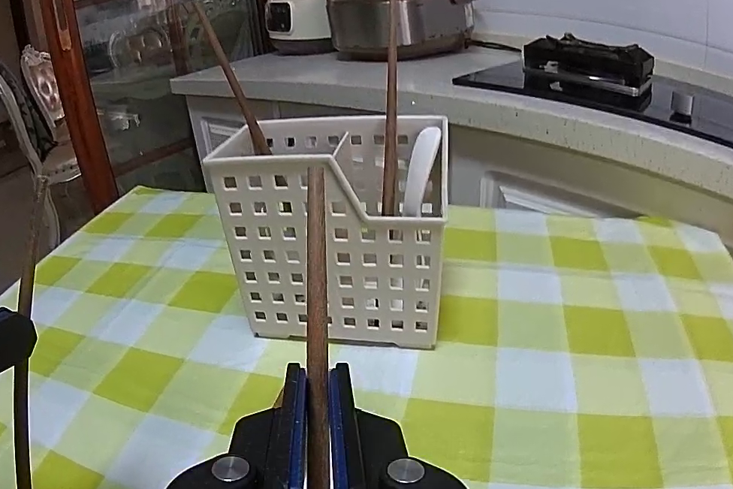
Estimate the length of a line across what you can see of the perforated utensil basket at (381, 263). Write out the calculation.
Real span ≈ 14.0 cm
Opposite edges: (224, 232), (444, 232)
Span in the image = 444 - 224 = 220 px
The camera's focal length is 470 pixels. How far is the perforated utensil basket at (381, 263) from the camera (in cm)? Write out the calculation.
Depth = focal length * real span / span in the image = 470 * 14.0 / 220 = 29.9 cm
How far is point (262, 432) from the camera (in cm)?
9.1
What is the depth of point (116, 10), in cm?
104.3
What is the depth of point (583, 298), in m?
0.344
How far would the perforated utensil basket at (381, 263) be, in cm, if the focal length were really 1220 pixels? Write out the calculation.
Depth = focal length * real span / span in the image = 1220 * 14.0 / 220 = 77.6 cm
